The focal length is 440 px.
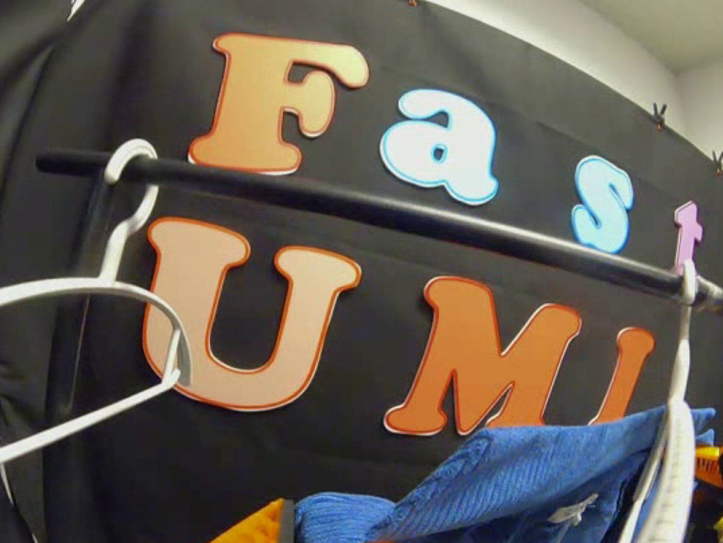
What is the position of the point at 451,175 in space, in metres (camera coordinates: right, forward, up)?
(0.158, 0.714, 0.186)

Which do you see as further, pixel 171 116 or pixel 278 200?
pixel 171 116

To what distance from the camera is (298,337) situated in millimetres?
629

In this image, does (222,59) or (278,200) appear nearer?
(278,200)

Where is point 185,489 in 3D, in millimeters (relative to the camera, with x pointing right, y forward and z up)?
(-285, 590, -417)

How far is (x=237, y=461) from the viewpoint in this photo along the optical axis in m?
0.607

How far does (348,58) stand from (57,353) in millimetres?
709

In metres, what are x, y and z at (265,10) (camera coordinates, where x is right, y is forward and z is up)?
(-0.159, 0.656, 0.562)

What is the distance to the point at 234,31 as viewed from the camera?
2.088 feet

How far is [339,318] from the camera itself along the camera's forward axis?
64.8 centimetres

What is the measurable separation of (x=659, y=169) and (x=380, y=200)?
103.2 centimetres

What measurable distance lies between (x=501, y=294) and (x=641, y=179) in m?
0.532

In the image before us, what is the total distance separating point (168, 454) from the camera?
58.9 centimetres

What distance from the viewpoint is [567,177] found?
78.4cm

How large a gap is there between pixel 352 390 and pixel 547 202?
1.736 feet

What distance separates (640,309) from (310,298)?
72.8 centimetres

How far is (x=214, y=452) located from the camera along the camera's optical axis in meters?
0.602

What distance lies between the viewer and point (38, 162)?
20.8cm

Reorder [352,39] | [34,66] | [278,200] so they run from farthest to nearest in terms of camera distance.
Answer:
[352,39]
[34,66]
[278,200]

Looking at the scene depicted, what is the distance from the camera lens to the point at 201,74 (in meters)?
0.616

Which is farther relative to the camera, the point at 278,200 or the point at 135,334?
the point at 135,334

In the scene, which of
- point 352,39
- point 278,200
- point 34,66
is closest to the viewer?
point 278,200

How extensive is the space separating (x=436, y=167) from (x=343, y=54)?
0.942 ft
